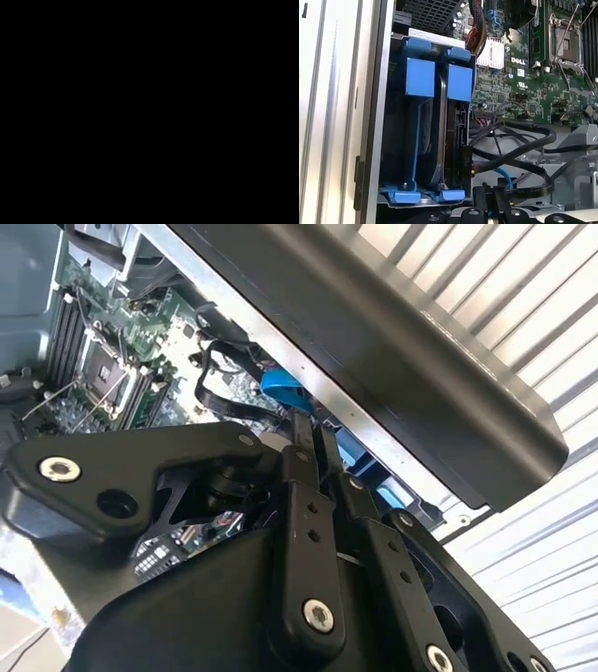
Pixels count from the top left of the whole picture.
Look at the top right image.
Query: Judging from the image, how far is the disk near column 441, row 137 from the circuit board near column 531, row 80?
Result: 248 millimeters.
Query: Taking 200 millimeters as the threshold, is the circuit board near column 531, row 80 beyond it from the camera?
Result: Yes.
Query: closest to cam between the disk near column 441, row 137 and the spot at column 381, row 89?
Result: The spot at column 381, row 89.
